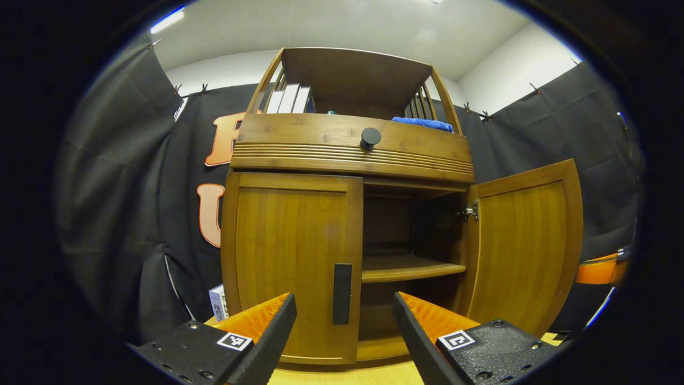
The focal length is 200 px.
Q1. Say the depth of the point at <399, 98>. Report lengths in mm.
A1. 791 mm

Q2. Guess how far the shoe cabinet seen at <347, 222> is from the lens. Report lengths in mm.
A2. 352 mm

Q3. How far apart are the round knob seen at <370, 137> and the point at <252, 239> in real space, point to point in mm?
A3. 308 mm

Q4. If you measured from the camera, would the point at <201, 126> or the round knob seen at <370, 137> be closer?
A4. the round knob seen at <370, 137>

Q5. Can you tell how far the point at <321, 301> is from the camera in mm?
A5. 316 mm

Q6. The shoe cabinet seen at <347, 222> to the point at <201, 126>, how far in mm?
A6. 961 mm

